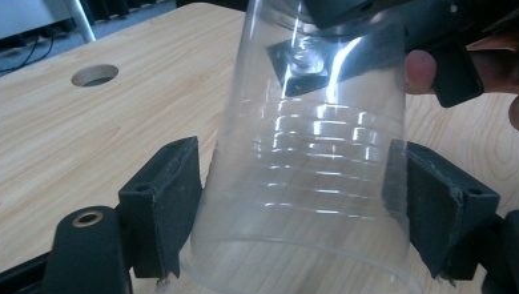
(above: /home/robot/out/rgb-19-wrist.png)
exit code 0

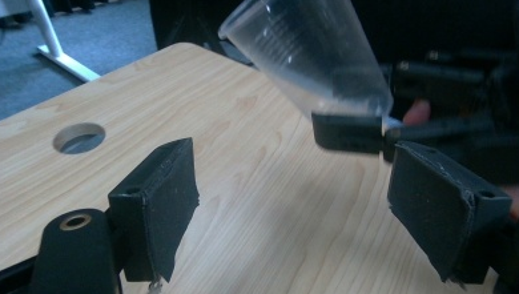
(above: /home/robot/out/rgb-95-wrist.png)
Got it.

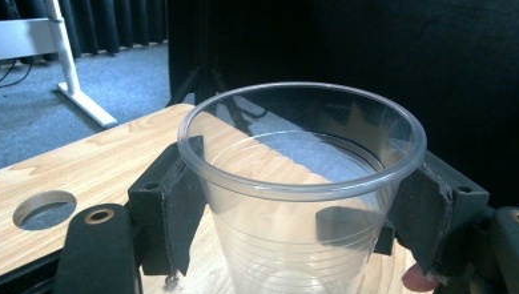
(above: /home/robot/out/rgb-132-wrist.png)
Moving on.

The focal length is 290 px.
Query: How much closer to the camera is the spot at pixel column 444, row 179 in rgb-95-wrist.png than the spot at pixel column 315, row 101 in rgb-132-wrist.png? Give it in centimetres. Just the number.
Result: 5.4
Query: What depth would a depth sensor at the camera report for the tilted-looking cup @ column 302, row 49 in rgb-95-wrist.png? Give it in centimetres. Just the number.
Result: 14.3
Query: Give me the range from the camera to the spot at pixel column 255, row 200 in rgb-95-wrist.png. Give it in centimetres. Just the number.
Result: 27.5
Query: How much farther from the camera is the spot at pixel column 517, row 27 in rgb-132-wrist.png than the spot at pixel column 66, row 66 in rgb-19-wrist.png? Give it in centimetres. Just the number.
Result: 38.6
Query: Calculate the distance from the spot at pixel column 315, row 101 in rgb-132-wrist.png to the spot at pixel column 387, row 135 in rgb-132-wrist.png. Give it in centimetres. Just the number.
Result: 4.0
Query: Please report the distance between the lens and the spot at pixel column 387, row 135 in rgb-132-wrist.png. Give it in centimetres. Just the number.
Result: 9.6
